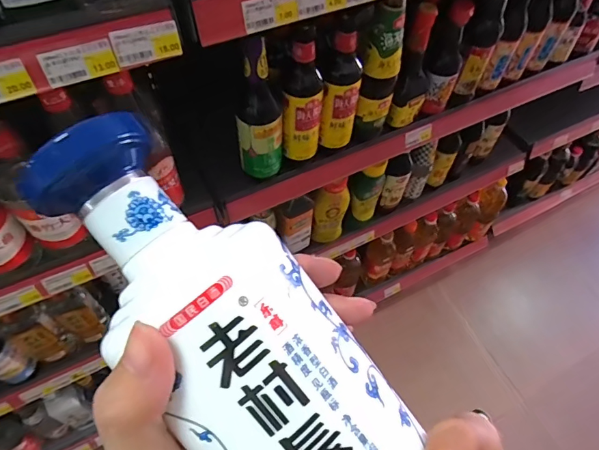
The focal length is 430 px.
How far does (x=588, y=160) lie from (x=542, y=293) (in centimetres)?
47.6

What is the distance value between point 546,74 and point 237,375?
98.2 cm

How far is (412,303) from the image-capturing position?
1.379 meters

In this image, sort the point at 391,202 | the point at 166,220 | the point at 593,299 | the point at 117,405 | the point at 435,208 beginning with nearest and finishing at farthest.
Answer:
the point at 117,405
the point at 166,220
the point at 391,202
the point at 435,208
the point at 593,299

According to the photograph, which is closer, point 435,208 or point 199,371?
point 199,371

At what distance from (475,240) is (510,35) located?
2.525 ft

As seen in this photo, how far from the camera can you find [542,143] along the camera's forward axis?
1.242 m

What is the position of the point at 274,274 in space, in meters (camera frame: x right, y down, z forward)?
(-0.009, 0.019, 0.165)

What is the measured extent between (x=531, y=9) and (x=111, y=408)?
0.825 metres

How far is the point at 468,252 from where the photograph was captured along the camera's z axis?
141.7cm

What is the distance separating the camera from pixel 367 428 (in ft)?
0.538

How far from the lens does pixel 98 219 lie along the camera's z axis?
0.164 meters

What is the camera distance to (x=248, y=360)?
152 millimetres

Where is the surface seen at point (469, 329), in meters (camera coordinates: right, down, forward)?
(0.537, 0.330, 1.351)

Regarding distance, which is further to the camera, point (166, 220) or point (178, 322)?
point (166, 220)

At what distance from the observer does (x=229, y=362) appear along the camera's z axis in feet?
0.493

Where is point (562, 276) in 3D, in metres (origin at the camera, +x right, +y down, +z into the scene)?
(0.933, 0.182, 1.516)

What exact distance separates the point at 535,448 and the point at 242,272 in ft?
4.643

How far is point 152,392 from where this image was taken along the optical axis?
139 mm

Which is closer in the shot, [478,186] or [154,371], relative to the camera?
[154,371]

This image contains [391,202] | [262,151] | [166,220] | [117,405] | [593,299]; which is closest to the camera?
[117,405]

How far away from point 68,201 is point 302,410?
0.382 ft

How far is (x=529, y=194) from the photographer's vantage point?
140.2 cm
